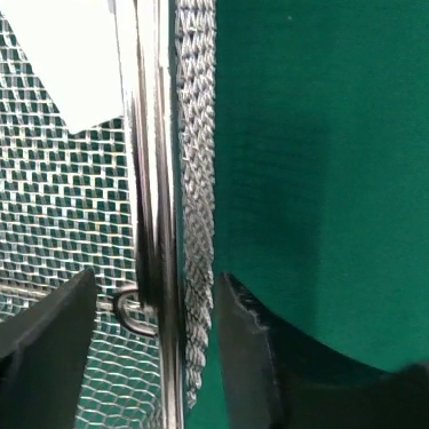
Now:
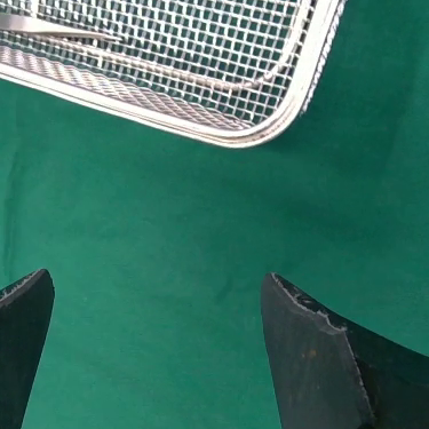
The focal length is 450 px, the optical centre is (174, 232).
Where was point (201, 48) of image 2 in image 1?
hidden
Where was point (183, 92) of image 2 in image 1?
hidden
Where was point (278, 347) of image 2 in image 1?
on the gripper
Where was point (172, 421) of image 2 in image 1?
out of view
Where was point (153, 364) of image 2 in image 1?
out of view
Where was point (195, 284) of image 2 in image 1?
out of view
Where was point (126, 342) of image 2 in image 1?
out of view
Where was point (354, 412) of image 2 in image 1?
on the gripper
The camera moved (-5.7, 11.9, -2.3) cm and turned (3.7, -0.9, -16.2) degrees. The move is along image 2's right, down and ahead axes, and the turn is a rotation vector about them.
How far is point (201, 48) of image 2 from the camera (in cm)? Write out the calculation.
Match in image 1: hidden, so can't triangulate
Depth by eye ≈ 23.1 cm
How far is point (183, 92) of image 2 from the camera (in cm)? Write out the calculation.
Match in image 1: hidden, so can't triangulate
Depth by eye ≈ 23.7 cm
